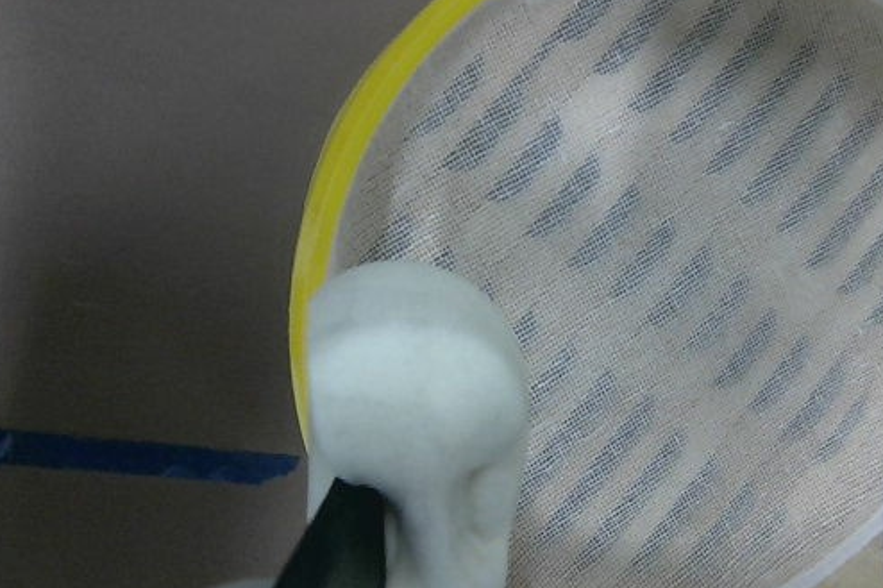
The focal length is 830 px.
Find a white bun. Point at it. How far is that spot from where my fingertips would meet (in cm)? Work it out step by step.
Where the fingertips would meet: pixel (628, 491), depth ≈ 16.0 cm
White bun: pixel (417, 422), depth ≈ 15.4 cm
Ahead = object depth - fingertip depth = 15.4 - 16.0 = -0.6 cm
Right of the fingertips ≈ -4.0 cm
Down from the fingertips ≈ -1.5 cm
Total distance = √(ahead² + right² + down²) = √((-0.6)² + (-4.0)² + (-1.5)²) = 4.3 cm
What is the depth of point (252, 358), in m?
0.248
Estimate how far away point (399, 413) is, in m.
0.153
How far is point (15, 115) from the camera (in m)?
0.226
